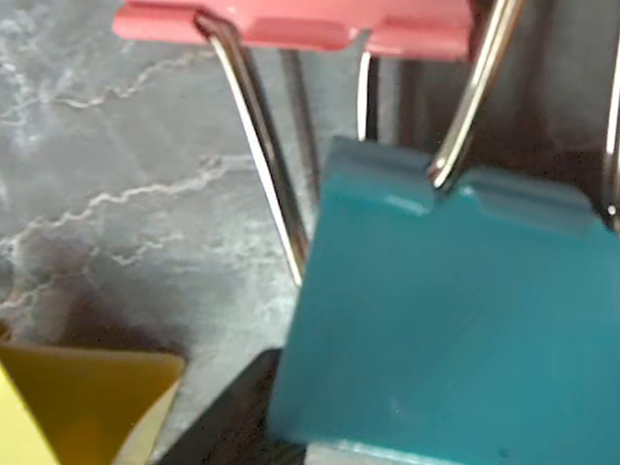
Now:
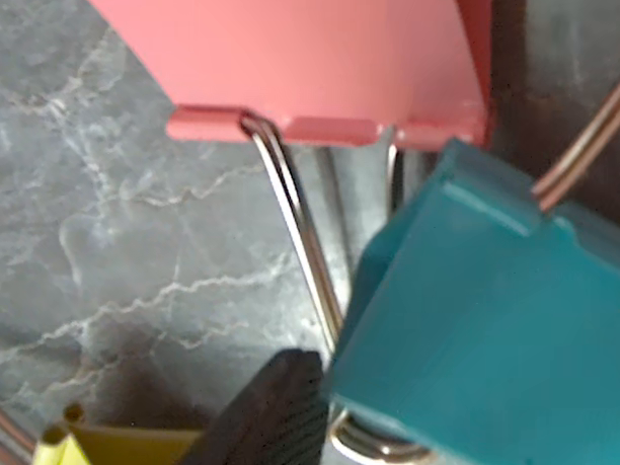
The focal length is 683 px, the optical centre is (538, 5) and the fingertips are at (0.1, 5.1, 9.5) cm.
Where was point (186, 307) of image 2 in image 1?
[118, 219]
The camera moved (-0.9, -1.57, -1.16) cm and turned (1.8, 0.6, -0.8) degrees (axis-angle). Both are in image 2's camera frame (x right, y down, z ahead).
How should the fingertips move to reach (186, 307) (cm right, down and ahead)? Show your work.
Same point in image 1: (118, 219)
Lens distortion: small
Without the rotation = (118, 219) rotated by (-1.8, -0.6, 0.8) degrees = (100, 238)
Parallax in x = 100 - 186 = -86 px
Pixels from centre = 100 - 538 = -438 px
Depth = (focal length * move right - pixels from centre * move ahead) / parallax = (683 * (-0.9) - (-438) * (-1.16)) / (-86) = (-614.7 - 508.08) / (-86) = -1122.78 / (-86) = 13.1 cm
Right of the camera: about -6.8 cm
Down from the camera: about 5.4 cm
From the fingertips = (right, down, depth) - fingertips = (-6.8, 5.4, 13.1) - (0.1, 5.1, 9.5) = (-6.9, 0.3, 3.6) cm
Between the fingers? no
